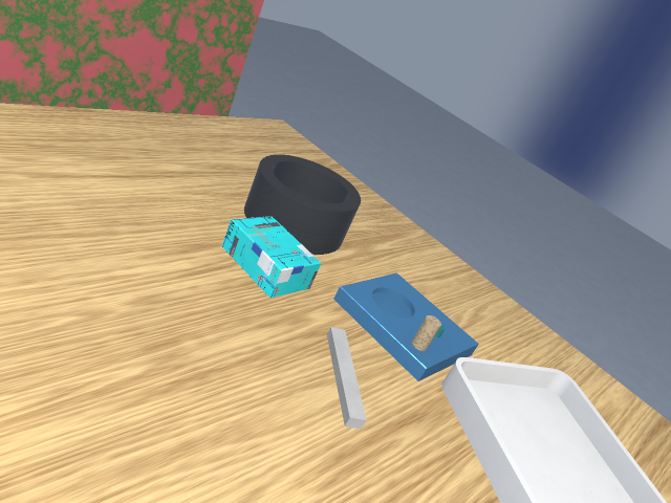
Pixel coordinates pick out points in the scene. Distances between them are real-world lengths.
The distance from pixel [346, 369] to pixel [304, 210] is 160 millimetres.
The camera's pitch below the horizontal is 28 degrees.
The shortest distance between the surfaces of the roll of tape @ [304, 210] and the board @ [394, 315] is 55 millimetres.
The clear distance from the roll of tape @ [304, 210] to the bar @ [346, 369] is 110 millimetres.
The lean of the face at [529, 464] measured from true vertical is 90 degrees.
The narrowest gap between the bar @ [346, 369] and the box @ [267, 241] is 49 millimetres.
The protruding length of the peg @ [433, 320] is 25 millimetres.
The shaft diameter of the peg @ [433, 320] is 13 millimetres.
